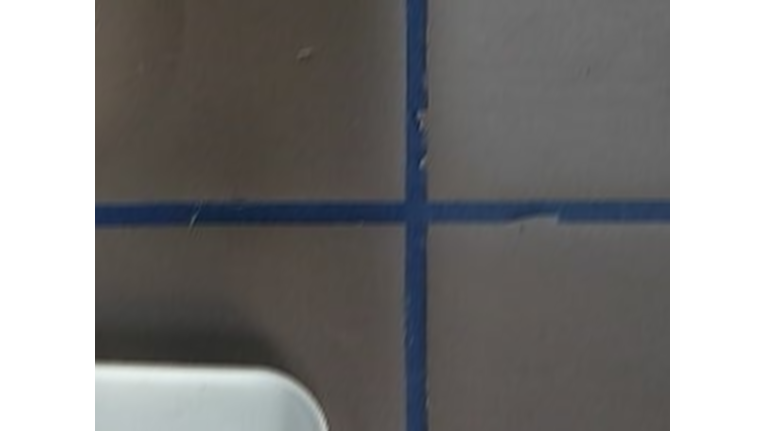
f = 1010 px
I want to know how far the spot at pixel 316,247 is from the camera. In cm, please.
45.8cm.

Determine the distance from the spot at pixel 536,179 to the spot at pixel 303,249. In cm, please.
11.0cm.

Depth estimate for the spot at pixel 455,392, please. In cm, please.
45.6cm.

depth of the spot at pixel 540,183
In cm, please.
45.8cm.

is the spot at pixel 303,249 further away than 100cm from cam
No.

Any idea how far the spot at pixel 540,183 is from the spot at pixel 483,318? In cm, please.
6.6cm.

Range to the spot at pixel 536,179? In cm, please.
45.8cm.

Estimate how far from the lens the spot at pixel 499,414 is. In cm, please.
45.5cm.

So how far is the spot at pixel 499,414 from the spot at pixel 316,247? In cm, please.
11.1cm.

